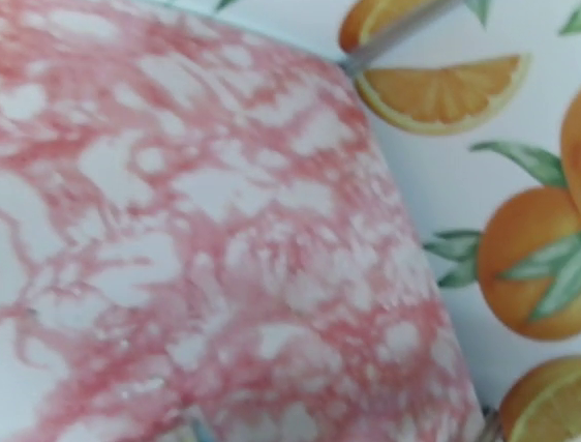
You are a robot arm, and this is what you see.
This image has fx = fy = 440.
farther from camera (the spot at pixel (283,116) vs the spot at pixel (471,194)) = The spot at pixel (471,194).
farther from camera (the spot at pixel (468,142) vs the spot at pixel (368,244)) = The spot at pixel (468,142).
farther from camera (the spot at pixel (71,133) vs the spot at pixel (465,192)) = The spot at pixel (465,192).
